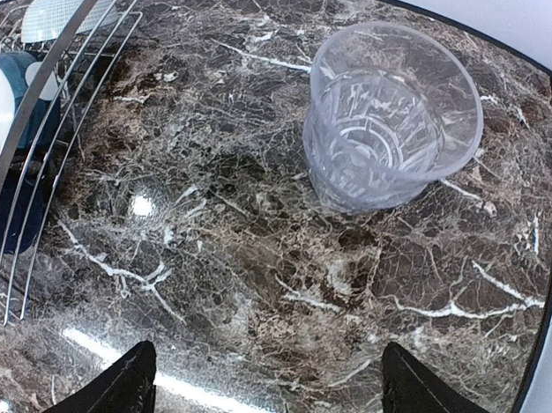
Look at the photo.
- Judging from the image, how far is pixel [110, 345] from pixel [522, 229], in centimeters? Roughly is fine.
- 42 cm
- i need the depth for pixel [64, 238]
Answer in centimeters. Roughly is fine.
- 26 cm
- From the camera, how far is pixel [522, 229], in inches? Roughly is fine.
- 9 in
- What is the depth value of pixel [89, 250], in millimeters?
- 255 mm
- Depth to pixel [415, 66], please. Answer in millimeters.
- 139 mm
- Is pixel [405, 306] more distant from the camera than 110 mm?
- Yes
